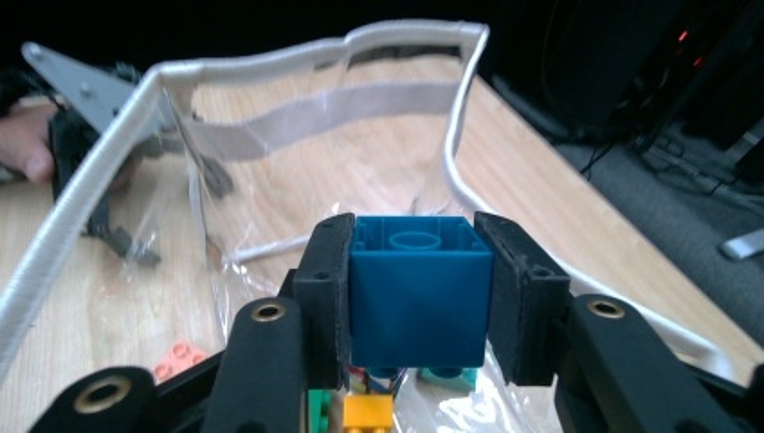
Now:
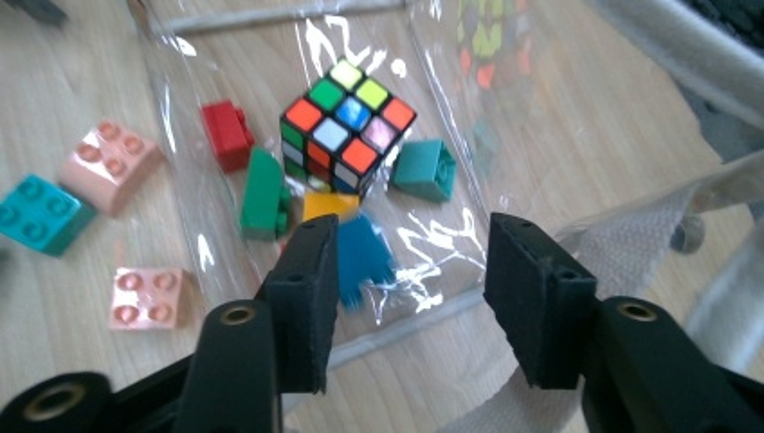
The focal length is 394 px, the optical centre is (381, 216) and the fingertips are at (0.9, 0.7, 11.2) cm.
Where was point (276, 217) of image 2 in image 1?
[319, 422]
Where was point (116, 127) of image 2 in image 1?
[186, 347]
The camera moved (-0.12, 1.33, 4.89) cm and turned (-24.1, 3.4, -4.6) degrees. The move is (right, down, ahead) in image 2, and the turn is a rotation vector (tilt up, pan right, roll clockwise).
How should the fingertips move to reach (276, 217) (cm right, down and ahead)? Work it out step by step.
Match in image 1: (319, 422)
Lens distortion: small
Corrected for the turn = (319, 422) rotated by (24.1, -3.4, 4.6) degrees = (294, 236)
Disparity in y = 236 − 217 = 19 px
Pixels from centre = 236 − 216 = 20 px
Depth = (focal length × move down − pixels from centre × move ahead) / disparity = (394 × 1.33 − 20 × 4.89) / 19 = (524.02 − 97.8) / 19 = 426.22 / 19 = 22.4 cm
Right of the camera = (x − centre x) × depth / focal length = (276 − 381) × 22.4 / 394 = -6.0 cm
Down from the camera = (y − centre y) × depth / focal length = (217 − 216) × 22.4 / 394 = 0.1 cm
From the fingertips = (right, down, depth) − fingertips = (-6.0, 0.1, 22.4) − (0.9, 0.7, 11.2) = (-6.9, -0.6, 11.2) cm
Between the fingers? no
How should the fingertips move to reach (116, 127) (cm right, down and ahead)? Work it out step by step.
Match in image 1: (186, 347)
Lens distortion: small
Corrected for the turn = (186, 347) rotated by (24.1, -3.4, 4.6) degrees = (161, 161)
Disparity in x = 161 − 116 = 45 px
Pixels from centre = 161 − 381 = -220 px
Depth = (focal length × move right − pixels from centre × move ahead) / disparity = (394 × (-0.12) − (-220) × 4.89) / 45 = (-47.28 − (-1075.8)) / 45 = 1028.52 / 45 = 22.9 cm
Right of the camera ≈ -15.6 cm
Down from the camera ≈ -5.3 cm
From the fingertips = (right, down, depth) − fingertips = (-15.6, -5.3, 22.9) − (0.9, 0.7, 11.2) = (-16.5, -6.0, 11.7) cm
Between the fingers? no
